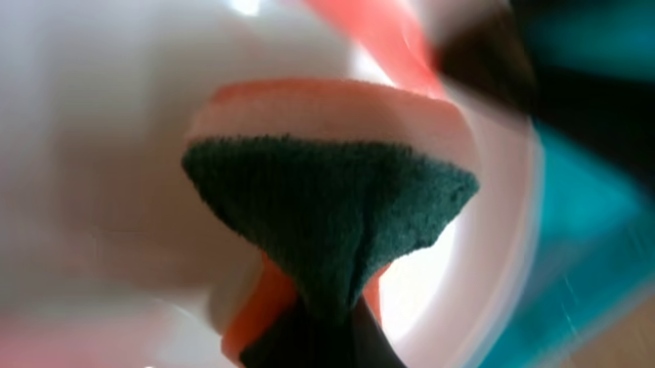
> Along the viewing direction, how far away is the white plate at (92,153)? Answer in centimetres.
Depth: 7.9 centimetres.
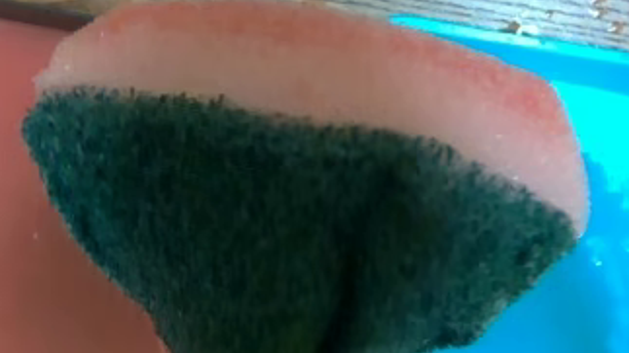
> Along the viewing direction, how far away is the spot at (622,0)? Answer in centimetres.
Depth: 29.2 centimetres.
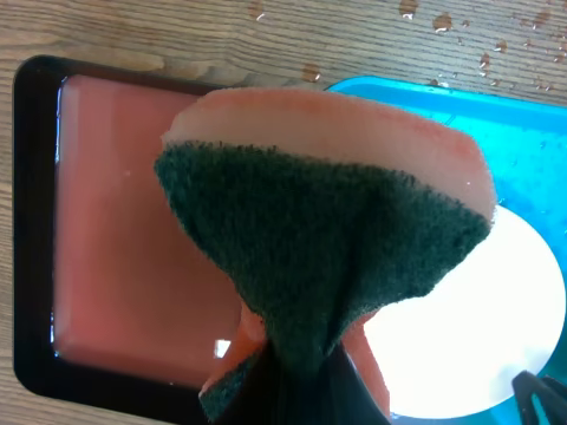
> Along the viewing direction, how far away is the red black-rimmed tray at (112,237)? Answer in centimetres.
Depth: 33.0 centimetres.
